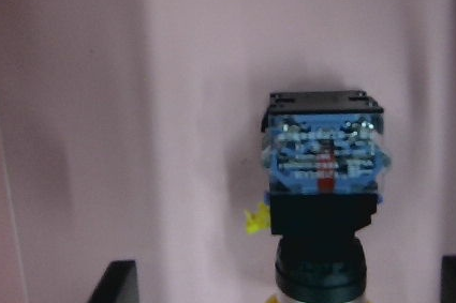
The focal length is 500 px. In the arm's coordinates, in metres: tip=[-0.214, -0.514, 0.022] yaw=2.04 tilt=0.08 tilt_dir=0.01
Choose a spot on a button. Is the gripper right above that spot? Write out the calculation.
Button: at (324, 165)
Where the gripper would land: (286, 269)
Error right in the image ≈ 0.011 m
Error up in the image ≈ 0.039 m
Image right, in the arm's axes = (cos(yaw), sin(yaw)) = (cos(2.04), sin(2.04)) = (-0.452, 0.892)
Image up, in the arm's axes = (-sin(yaw), cos(yaw)) = (-0.892, -0.452)
Move = error right * image right + error up * image up = 0.011 * (-0.452, 0.892) + 0.039 * (-0.892, -0.452) = (-0.040, -0.008) m
Target = tip + move = (-0.214, -0.514) + (-0.040, -0.008) = (-0.254, -0.522) m
Distance to move = sqrt((-0.040)^2 + (-0.008)^2) = 0.041 m
Lined up (within 0.02 m)? 0.041 >= 0.02, so no
